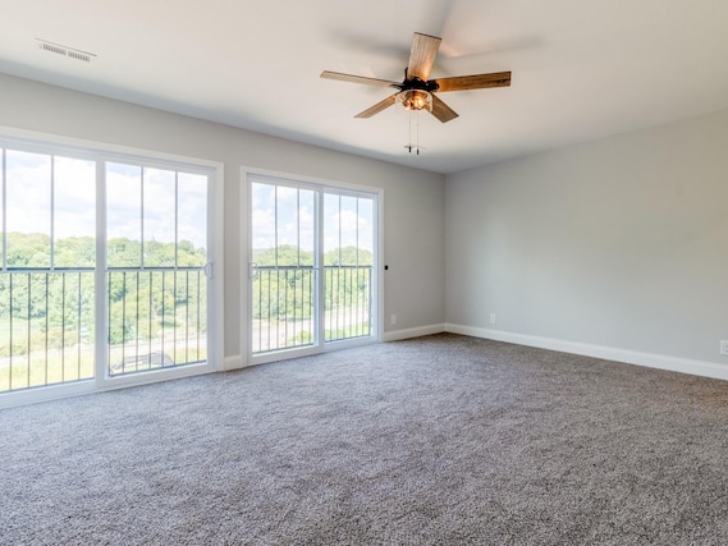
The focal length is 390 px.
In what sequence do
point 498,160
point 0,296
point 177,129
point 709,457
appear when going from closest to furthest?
point 709,457, point 0,296, point 177,129, point 498,160

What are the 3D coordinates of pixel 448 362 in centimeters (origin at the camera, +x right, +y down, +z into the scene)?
(94, 99, 426)

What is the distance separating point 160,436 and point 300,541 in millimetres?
1442

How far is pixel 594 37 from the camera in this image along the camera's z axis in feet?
7.88

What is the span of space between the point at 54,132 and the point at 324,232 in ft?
8.80

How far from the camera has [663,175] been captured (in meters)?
3.88

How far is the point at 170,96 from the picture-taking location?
3418 millimetres

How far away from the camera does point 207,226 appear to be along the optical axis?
13.3 ft

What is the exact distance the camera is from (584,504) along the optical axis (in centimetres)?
172

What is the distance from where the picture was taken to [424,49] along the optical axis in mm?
2259

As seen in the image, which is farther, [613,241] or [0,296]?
[613,241]

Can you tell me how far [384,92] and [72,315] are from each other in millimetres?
3254

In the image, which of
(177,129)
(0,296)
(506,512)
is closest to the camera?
(506,512)

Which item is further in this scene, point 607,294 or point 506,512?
point 607,294

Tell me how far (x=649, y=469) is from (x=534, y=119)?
122 inches

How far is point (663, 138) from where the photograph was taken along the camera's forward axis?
12.7 ft

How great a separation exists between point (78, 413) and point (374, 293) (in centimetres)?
342

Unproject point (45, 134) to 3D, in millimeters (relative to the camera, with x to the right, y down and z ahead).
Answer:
(-2529, -1100, 3219)

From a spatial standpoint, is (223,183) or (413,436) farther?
(223,183)

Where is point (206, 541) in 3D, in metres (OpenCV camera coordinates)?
(-0.61, 1.05, 1.56)

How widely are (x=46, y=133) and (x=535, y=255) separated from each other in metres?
5.16

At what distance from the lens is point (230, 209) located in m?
4.15

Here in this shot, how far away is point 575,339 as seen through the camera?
4.61 metres
